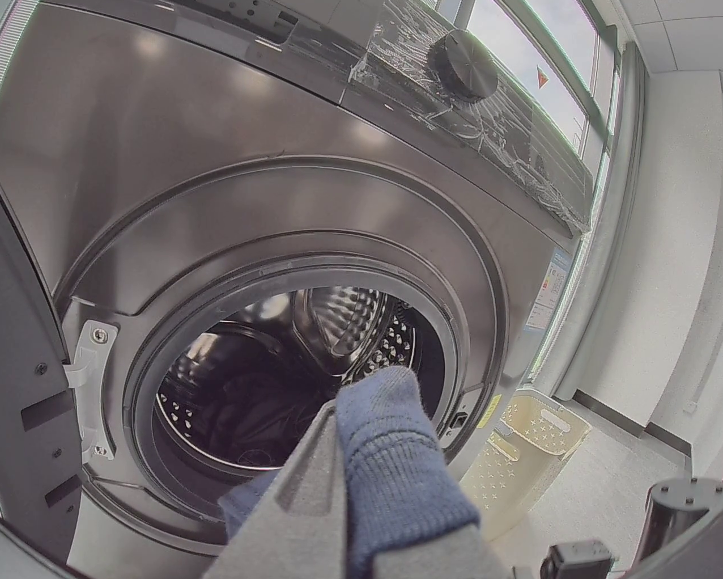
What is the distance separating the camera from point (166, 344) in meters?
0.173

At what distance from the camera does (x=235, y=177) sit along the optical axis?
0.513 feet

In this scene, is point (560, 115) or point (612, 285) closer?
point (560, 115)

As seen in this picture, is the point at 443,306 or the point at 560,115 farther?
the point at 560,115

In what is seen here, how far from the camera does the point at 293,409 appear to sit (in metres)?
0.408

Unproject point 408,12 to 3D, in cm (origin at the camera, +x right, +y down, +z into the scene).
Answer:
(3.6, -19.6, 15.3)

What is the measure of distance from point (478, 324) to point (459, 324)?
0.029 meters

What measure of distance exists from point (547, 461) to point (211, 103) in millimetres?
803

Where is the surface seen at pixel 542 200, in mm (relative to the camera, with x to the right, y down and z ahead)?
(190, -87, 270)

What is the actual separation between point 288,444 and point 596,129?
2453 millimetres

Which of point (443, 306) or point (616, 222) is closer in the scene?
point (443, 306)

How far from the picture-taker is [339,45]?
5.52 inches

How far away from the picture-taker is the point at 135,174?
130 mm

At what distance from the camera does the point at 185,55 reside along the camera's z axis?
11.4cm

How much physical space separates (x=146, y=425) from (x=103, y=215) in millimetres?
159

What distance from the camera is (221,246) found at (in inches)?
6.74

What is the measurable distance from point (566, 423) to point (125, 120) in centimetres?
114.4

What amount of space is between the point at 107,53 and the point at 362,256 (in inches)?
8.31

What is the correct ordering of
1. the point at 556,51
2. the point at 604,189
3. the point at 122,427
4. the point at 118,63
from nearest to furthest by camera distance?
the point at 118,63
the point at 122,427
the point at 556,51
the point at 604,189

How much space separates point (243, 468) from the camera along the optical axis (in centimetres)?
32.1

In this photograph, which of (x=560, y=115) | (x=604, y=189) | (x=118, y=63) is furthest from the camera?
(x=604, y=189)

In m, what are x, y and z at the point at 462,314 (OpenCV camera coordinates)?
(0.100, 0.026, 0.287)

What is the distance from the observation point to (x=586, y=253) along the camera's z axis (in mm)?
1745
